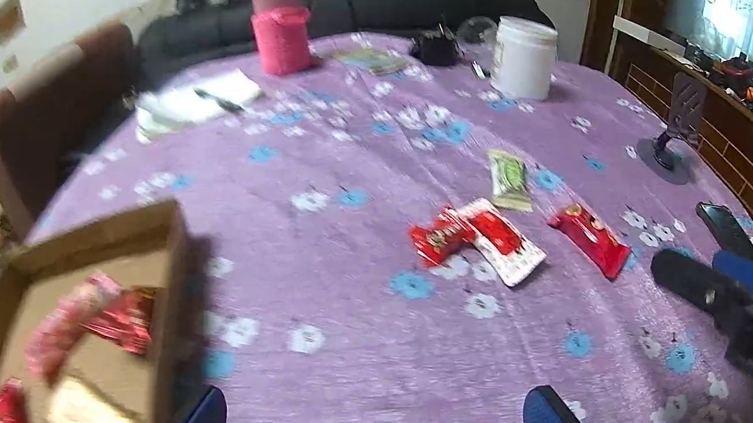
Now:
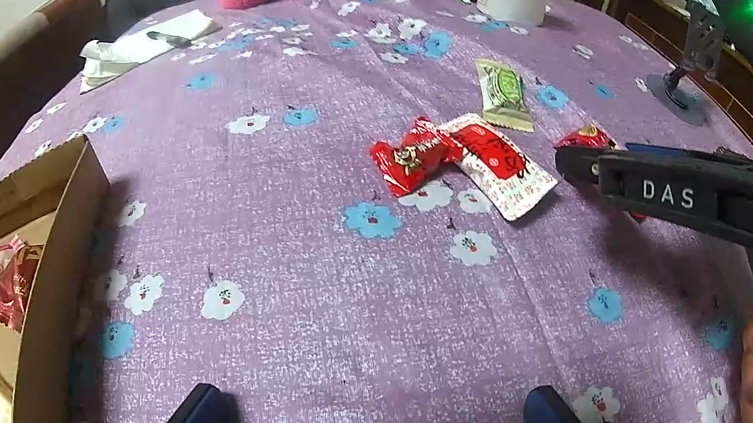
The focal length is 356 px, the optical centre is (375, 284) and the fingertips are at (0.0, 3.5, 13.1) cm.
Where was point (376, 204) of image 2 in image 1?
[415, 273]
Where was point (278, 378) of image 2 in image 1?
[351, 392]
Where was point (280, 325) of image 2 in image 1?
[351, 357]
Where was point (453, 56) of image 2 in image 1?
[470, 143]
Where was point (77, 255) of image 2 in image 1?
[174, 296]
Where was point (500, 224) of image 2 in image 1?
[502, 288]
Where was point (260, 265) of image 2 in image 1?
[333, 315]
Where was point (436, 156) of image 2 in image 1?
[457, 237]
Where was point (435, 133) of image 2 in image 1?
[457, 219]
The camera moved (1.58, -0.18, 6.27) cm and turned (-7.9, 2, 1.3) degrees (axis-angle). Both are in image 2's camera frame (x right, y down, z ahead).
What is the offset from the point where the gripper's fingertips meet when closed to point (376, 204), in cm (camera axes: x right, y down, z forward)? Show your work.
Match in image 1: (415, 273)
Lens distortion: small
Corrected for the turn = (415, 273) rotated by (7.9, -2, -1.3) degrees = (402, 223)
Disparity in x = 402 - 376 = 26 px
Pixels from centre = 402 - 375 = 27 px
Depth = (focal length * move right - pixels from centre * move ahead) / disparity = (356 * 1.58 - 27 * 6.27) / 26 = (562.48 - 169.29) / 26 = 393.19 / 26 = 15.1 cm
Right of the camera = (x - centre x) * depth / focal length = (376 - 375) * 15.1 / 356 = 0.0 cm
Down from the camera = (y - centre y) * depth / focal length = (204 - 284) * 15.1 / 356 = -3.4 cm
From the fingertips = (right, down, depth) - fingertips = (0.0, -3.4, 15.1) - (0.0, 3.5, 13.1) = (0.0, -6.9, 2.0) cm
Between the fingers? no
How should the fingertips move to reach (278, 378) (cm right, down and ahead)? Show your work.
Match in image 1: (351, 392)
Lens distortion: small
Corrected for the turn = (351, 392) rotated by (7.9, -2, -1.3) degrees = (341, 341)
Disparity in x = 341 - 278 = 63 px
Pixels from centre = 341 - 375 = -34 px
Depth = (focal length * move right - pixels from centre * move ahead) / disparity = (356 * 1.58 - (-34) * 6.27) / 63 = (562.48 - (-213.18)) / 63 = 775.66 / 63 = 12.3 cm
Right of the camera ~ -3.6 cm
Down from the camera ~ 3.4 cm
From the fingertips = (right, down, depth) - fingertips = (-3.6, 3.4, 12.3) - (0.0, 3.5, 13.1) = (-3.6, -0.1, -0.8) cm
Between the fingers? maybe
